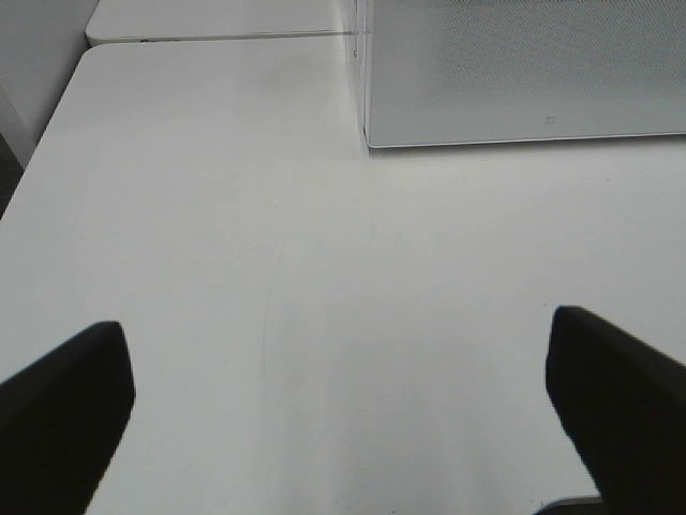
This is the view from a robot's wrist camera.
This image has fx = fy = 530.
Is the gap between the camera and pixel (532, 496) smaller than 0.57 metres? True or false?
true
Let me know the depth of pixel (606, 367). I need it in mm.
99 millimetres
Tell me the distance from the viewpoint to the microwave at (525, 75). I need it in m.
0.431 metres
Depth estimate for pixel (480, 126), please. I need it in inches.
18.5 inches
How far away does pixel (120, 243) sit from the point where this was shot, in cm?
43.9 centimetres
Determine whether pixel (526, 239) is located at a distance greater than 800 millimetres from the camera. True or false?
false
